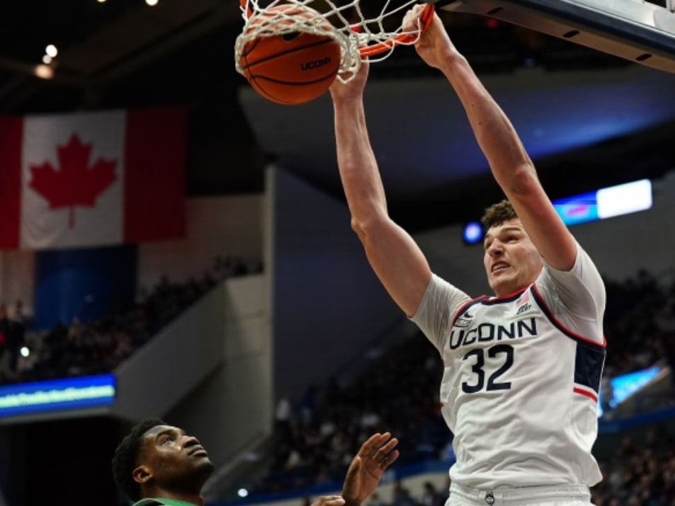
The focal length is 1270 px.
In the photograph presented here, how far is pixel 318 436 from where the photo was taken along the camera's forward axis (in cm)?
2191

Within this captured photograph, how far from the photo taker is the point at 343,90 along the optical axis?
442cm

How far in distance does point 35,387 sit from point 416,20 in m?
19.3

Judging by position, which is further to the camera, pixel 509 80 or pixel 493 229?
pixel 509 80

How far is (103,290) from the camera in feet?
85.5

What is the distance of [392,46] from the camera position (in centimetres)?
431

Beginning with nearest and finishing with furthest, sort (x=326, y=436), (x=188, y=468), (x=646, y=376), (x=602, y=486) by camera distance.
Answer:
(x=188, y=468), (x=602, y=486), (x=646, y=376), (x=326, y=436)

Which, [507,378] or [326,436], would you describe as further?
[326,436]

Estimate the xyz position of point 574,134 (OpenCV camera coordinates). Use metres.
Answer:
(4.39, -2.21, 23.51)

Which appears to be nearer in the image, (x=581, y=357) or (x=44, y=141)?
(x=581, y=357)

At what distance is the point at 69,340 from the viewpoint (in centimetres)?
2376

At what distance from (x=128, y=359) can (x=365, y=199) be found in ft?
63.4

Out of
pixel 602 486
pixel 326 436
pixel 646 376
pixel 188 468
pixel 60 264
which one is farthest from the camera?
pixel 60 264

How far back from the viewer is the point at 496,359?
3874 mm

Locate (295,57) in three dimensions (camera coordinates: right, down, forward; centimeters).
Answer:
(-14, -63, 413)

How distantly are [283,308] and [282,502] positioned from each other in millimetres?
5292

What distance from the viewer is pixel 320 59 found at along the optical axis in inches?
163

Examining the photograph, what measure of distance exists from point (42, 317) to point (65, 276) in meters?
0.97

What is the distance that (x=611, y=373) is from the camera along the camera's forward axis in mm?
19324

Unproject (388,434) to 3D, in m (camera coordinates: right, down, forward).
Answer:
(0.16, 0.57, 3.95)

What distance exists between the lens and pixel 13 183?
1001 inches

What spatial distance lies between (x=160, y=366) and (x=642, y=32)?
66.6 feet

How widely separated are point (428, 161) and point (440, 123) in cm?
207
